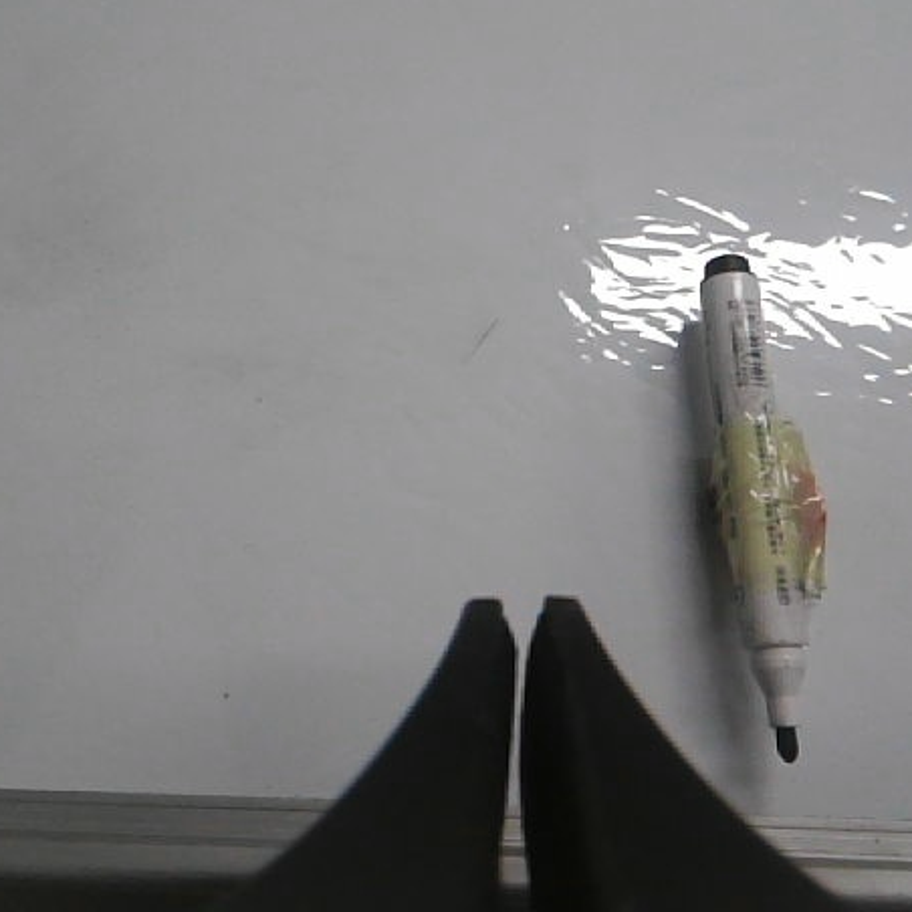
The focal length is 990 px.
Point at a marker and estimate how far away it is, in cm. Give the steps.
Pixel: (761, 499)
Endpoints: (717, 258), (802, 657)
Span in the image = √((802 - 717)² + (657 - 258)²) = 408 px
Real span ≈ 10.6 cm
Distance from the camera = focal length × real span / span in the image = 990 × 10.6 / 408 = 25.7 cm
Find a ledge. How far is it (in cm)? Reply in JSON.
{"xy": [79, 818], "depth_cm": 23.7}
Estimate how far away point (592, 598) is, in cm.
26.2
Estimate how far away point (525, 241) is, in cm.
30.3
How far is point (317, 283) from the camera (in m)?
0.296
